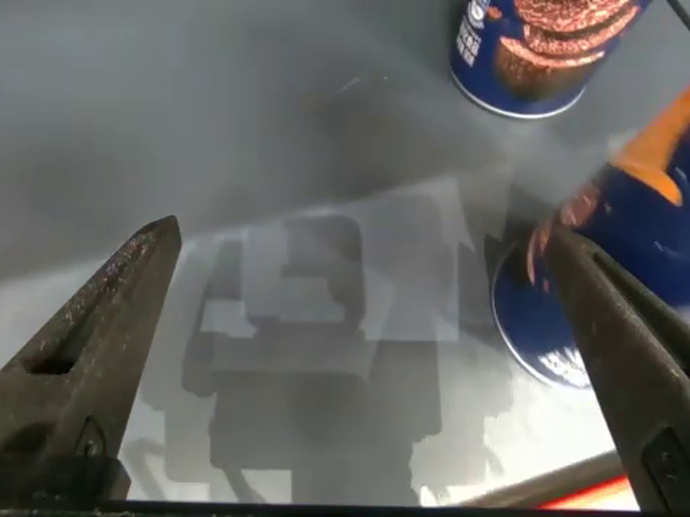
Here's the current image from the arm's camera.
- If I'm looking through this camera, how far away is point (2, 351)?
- Around 16.2cm
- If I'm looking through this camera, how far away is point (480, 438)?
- Around 16.6cm
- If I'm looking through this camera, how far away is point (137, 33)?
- Around 22.1cm
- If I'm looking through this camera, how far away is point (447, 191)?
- Around 20.3cm
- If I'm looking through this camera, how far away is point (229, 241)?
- Around 18.5cm
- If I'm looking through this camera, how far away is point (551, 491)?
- Around 16.4cm
